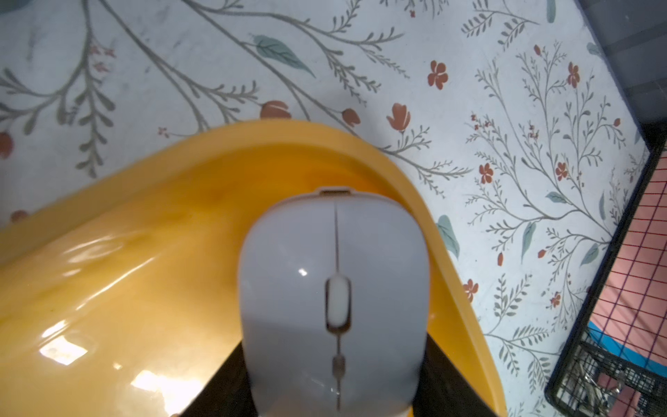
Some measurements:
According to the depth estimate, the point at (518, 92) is 7.0 inches from the camera.
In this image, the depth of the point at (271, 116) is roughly 4.6 inches.
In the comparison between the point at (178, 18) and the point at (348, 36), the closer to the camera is the point at (178, 18).
